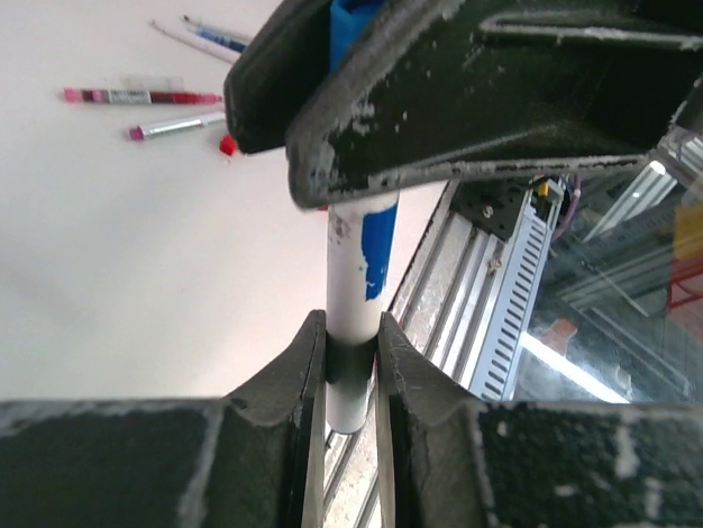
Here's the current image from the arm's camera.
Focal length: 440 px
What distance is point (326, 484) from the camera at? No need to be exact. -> 29 cm
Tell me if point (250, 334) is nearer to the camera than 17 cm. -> nope
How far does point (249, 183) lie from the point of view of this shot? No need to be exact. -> 36 cm
